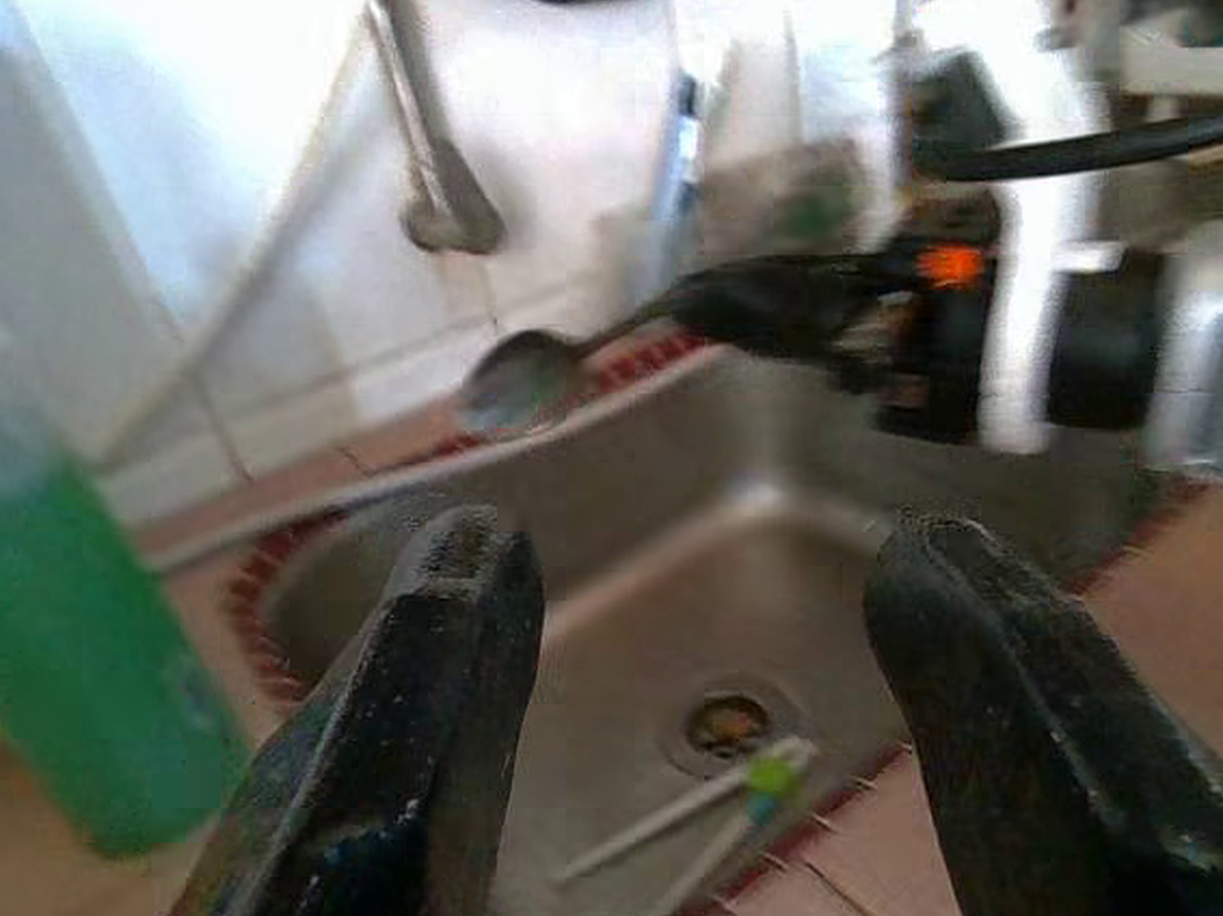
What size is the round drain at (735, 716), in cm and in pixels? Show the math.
True span ≈ 8.0 cm
Edge pixels: (665, 753), (780, 693)
Span in the image = √((780 - 665)² + (753 - 693)²) = 130 px
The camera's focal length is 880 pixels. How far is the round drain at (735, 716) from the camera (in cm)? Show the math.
Depth = focal length × true span / span in the image = 880 × 8.0 / 130 = 54.2 cm
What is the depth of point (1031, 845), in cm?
6.8
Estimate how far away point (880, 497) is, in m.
0.60
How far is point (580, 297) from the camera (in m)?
0.62
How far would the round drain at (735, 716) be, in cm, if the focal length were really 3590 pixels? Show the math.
Depth = focal length × true span / span in the image = 3590 × 8.0 / 130 = 220.9 cm
